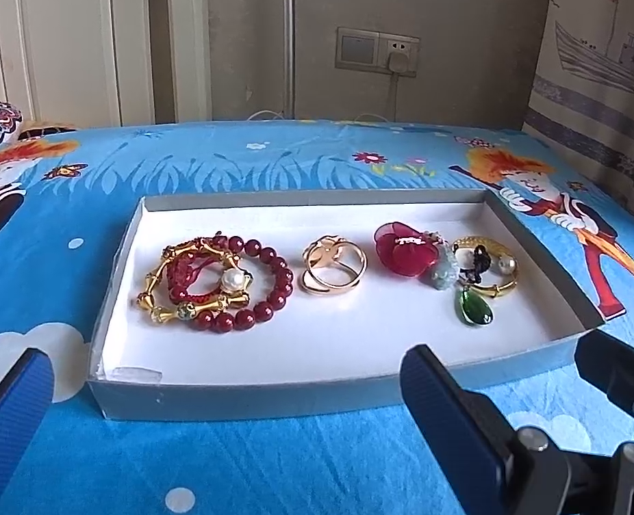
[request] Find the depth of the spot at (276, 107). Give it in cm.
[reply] approx. 85.8 centimetres
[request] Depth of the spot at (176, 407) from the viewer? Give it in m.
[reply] approx. 0.173 metres
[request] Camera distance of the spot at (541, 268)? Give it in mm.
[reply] approx. 284 millimetres
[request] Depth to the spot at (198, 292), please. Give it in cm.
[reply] approx. 25.3 centimetres
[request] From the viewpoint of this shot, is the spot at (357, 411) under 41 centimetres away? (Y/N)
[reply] Y
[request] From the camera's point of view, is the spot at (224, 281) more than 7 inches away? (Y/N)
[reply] Y
